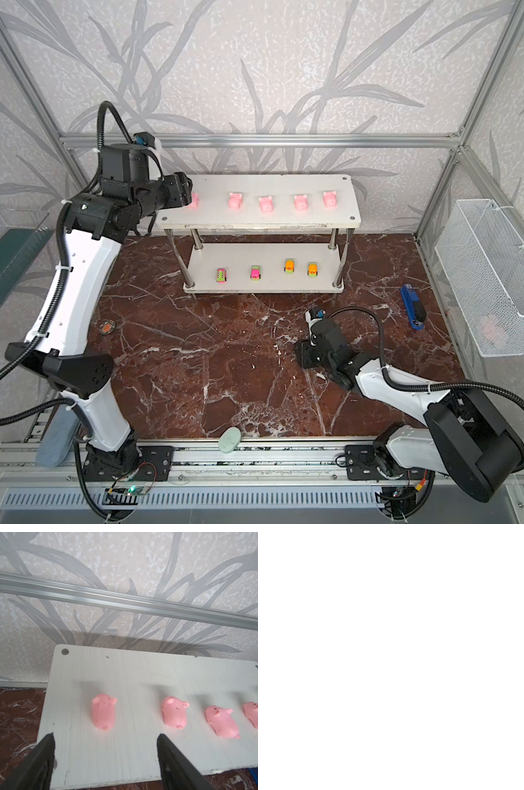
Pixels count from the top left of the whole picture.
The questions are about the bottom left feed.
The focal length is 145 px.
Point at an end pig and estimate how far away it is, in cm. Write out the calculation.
Position in the image: (103, 712)
Endpoints: (91, 710), (115, 712)
Apparent size = sqrt((115 - 91)^2 + (712 - 710)^2) = 24 px
Physical size ≈ 3.2 cm
Depth = focal length * physical size / apparent size = 145 * 3.2 / 24 = 19.3 cm
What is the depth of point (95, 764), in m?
0.171
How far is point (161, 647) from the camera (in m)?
0.537
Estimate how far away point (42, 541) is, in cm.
28.3
